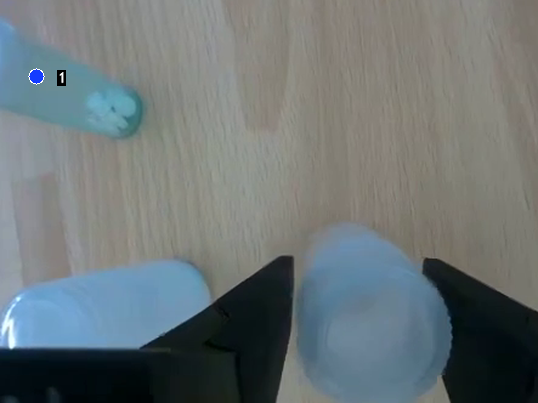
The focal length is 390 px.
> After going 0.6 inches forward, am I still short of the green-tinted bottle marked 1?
Yes.
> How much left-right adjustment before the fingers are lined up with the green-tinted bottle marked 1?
For the green-tinted bottle marked 1: 3.8 inches to the left.
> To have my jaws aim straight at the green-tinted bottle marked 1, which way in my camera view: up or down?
Up, in its own frame.
